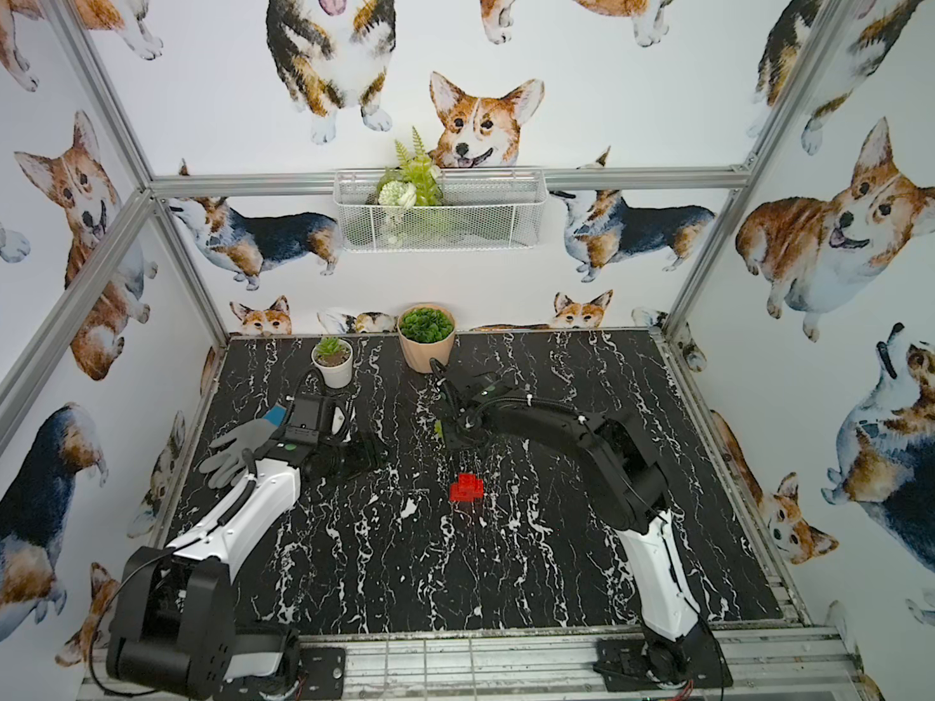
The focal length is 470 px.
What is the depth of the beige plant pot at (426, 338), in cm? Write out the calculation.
Edges: (397, 338), (454, 338)
True size ≈ 13.1 cm
Size in the image = 454 - 397 = 57 px
Depth = focal length · true size / size in the image = 470 · 13.1 / 57 = 108.0 cm
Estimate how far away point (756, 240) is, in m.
0.968
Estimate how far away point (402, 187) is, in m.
0.852
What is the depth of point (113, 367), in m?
0.823
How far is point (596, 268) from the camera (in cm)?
115.5
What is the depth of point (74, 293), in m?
0.727
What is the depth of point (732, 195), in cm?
98.9
